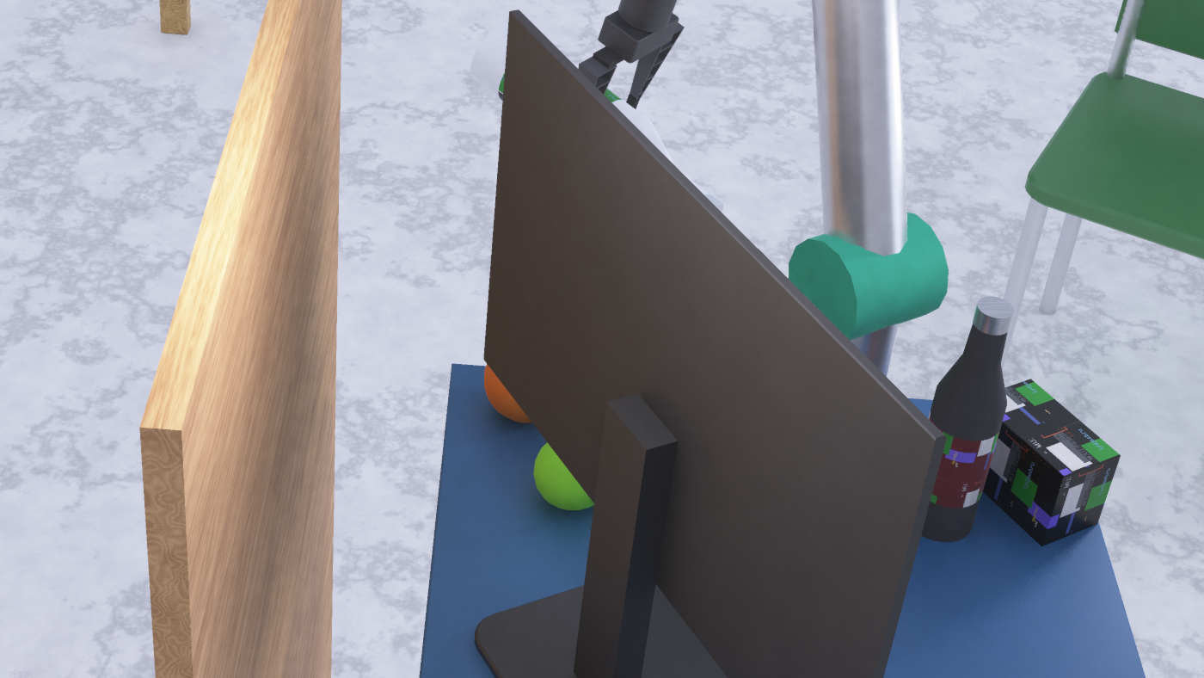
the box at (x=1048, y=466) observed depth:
1.65 m.
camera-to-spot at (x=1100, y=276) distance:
3.41 m.
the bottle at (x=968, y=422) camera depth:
1.59 m.
